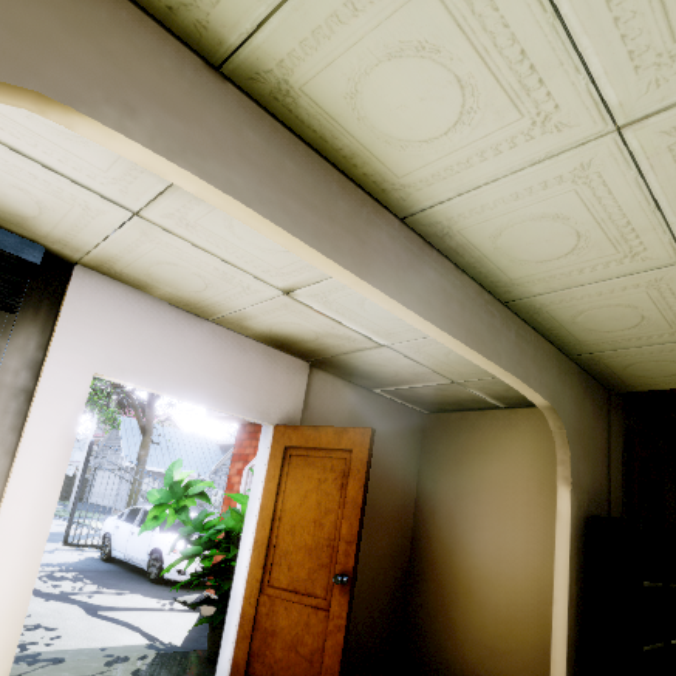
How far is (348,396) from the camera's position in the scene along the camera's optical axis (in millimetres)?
4952

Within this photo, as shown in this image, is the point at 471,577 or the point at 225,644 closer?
the point at 225,644

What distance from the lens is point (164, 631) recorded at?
6.23 meters

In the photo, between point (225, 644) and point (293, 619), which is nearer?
point (293, 619)

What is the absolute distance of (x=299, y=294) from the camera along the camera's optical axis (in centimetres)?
328

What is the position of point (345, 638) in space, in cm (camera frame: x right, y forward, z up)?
(6, 319, -208)

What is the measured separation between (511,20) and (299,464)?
3208mm

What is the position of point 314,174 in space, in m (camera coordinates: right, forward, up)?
(-0.09, 2.06, 0.63)

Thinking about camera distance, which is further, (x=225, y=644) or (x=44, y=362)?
(x=225, y=644)

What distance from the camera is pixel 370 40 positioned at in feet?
5.33

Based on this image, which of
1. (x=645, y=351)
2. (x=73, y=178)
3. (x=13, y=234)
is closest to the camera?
(x=73, y=178)

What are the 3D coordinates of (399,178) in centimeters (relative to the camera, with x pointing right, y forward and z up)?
(27, 217, 65)

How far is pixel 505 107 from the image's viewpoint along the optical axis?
1.76m

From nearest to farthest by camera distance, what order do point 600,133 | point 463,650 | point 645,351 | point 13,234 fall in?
point 600,133 < point 13,234 < point 645,351 < point 463,650

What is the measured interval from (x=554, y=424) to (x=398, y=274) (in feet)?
6.36

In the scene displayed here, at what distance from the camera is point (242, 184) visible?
5.90 ft

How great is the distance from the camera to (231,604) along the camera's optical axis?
379 centimetres

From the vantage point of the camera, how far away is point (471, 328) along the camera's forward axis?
273 centimetres

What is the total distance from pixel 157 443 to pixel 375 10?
1423 inches

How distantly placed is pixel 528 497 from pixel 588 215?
3.19 meters

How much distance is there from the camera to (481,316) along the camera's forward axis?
2.83 m

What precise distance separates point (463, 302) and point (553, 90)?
47.3 inches

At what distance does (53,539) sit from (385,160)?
16891 mm
